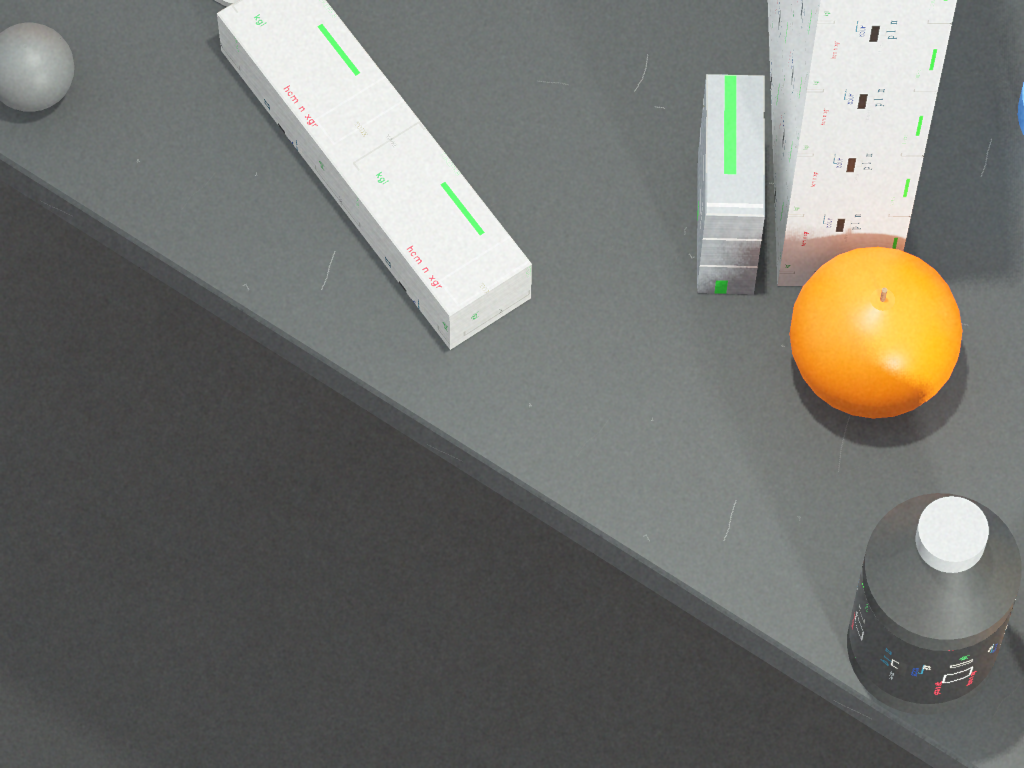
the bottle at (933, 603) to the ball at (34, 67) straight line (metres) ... 0.51
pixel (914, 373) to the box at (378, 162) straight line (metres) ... 0.27
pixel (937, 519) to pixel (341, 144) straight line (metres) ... 0.36
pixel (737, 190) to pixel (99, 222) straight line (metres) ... 0.31
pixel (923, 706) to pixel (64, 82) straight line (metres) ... 0.51
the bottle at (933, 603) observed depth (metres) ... 1.82
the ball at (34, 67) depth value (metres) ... 2.00
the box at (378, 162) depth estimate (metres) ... 1.98
